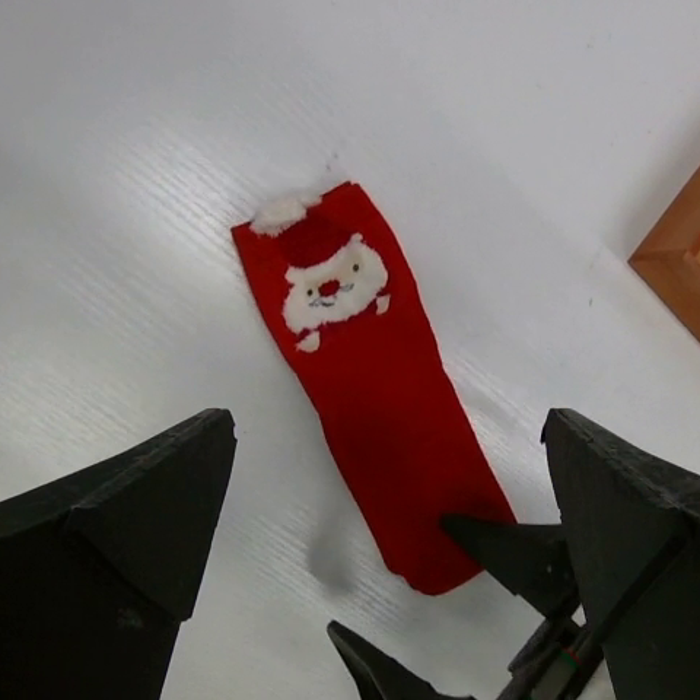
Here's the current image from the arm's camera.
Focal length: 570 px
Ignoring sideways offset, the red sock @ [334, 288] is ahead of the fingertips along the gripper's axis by 145 mm.
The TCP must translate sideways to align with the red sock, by 35 mm to the left.
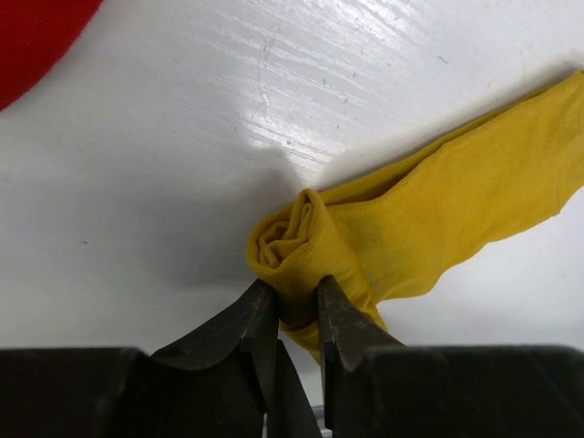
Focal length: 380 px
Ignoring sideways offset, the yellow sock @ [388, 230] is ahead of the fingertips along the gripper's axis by 24 mm.
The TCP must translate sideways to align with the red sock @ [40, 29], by 50 mm to the left.
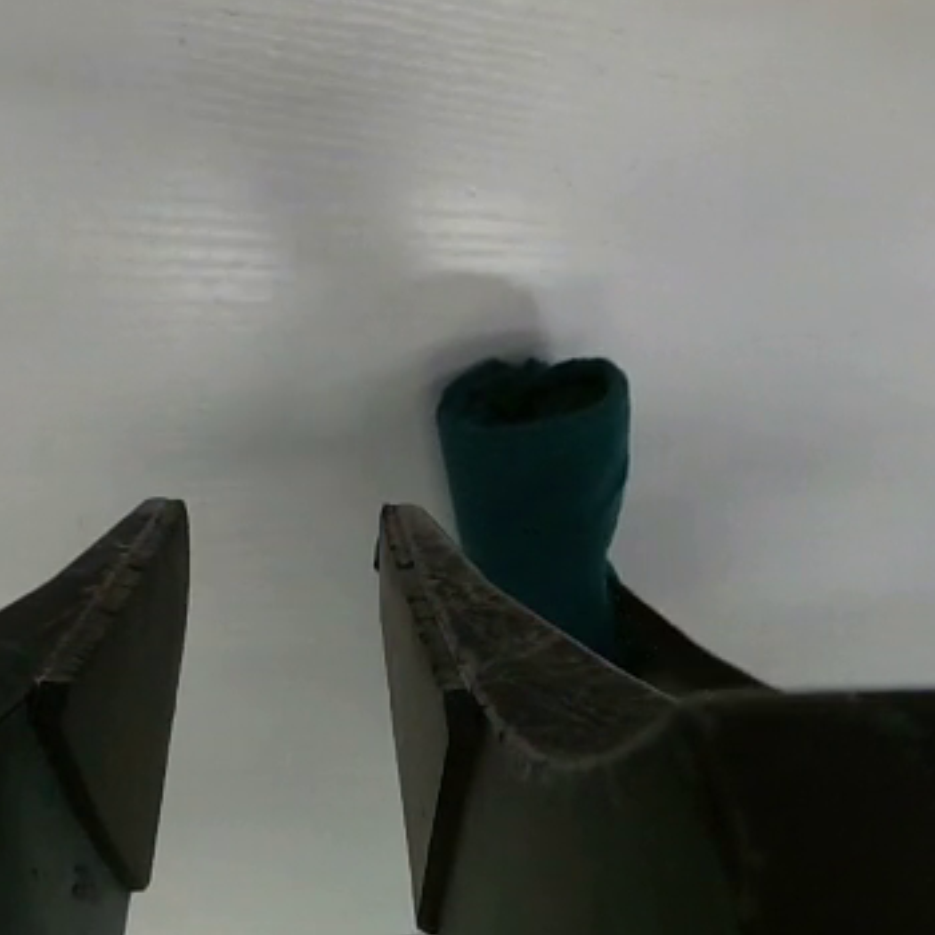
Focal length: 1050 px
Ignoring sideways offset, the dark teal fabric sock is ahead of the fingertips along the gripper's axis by 67 mm.
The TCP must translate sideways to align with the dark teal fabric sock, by 55 mm to the right.
